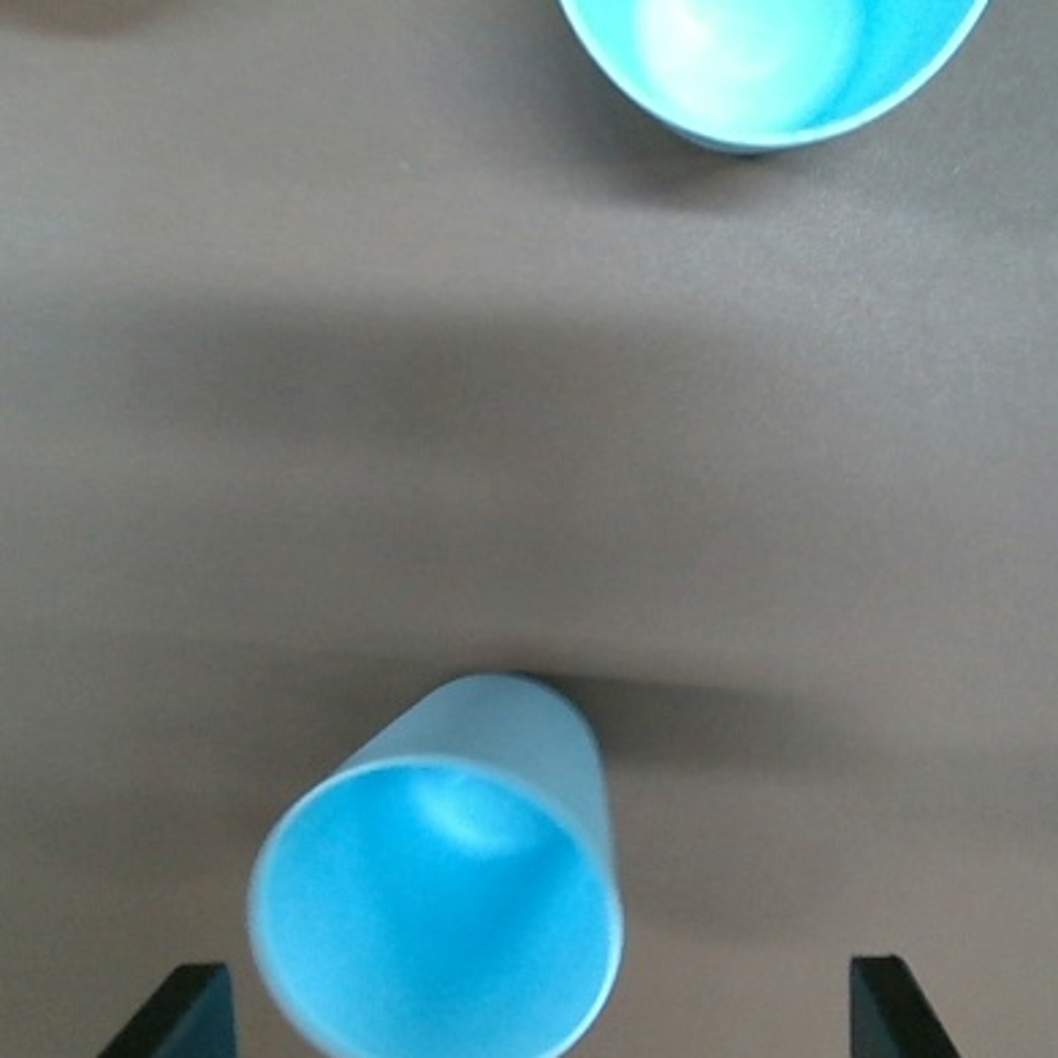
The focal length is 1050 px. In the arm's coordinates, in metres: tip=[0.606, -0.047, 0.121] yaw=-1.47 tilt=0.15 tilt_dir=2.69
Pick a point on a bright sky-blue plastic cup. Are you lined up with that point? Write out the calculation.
Bright sky-blue plastic cup: at (435, 899)
Spot straight below the gripper: (583, 802)
Gap right in the picture ≈ -0.043 m
Gap up in the picture ≈ -0.048 m
Picture right, in the arm's axes = (cos(yaw), sin(yaw)) = (cos(-1.47), sin(-1.47)) = (0.101, -0.995)
Picture up, in the arm's axes = (-sin(yaw), cos(yaw)) = (0.995, 0.101)
Move = gap right × picture right + gap up × picture up = -0.043 × (0.101, -0.995) + (-0.048) × (0.995, 0.101) = (-0.052, 0.038) m
New position = tip + move = (0.606, -0.047) + (-0.052, 0.038) = (0.554, -0.009) m
Length of the move = √((-0.052)² + 0.038²) = 0.064 m
Lined up (within 0.02 m)? 0.064 ≥ 0.02, so no
